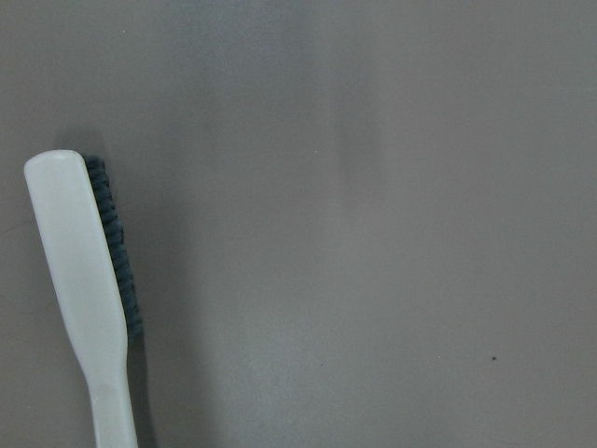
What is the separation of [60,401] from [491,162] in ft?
1.296

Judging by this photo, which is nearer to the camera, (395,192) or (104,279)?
(104,279)

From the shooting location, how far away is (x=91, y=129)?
33.2cm

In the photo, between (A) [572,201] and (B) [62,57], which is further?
(A) [572,201]

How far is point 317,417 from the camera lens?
0.352 metres

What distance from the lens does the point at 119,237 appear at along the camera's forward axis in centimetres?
33.0

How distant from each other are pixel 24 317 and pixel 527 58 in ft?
1.493

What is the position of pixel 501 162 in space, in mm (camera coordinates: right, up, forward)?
(169, 50, 361)

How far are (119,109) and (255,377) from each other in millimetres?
236

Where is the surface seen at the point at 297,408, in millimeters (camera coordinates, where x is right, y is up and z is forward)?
(-2, -151, 350)

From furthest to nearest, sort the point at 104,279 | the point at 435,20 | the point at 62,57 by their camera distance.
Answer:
the point at 435,20 → the point at 62,57 → the point at 104,279

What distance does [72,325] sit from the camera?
0.283 meters

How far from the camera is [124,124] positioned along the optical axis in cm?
33.4

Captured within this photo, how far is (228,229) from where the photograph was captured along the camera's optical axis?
342 mm

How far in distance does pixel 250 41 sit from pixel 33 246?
23.2 centimetres

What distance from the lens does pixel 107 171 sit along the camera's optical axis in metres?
0.334

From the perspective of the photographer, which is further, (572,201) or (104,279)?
(572,201)

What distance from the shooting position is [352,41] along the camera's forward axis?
0.347 m

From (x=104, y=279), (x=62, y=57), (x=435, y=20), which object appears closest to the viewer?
(x=104, y=279)

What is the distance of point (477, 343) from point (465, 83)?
0.713 ft

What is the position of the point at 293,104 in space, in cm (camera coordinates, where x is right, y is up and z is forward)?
(-0.5, 9.5, 34.4)

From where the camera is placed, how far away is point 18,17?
324 mm

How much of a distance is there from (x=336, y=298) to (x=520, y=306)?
0.518 ft
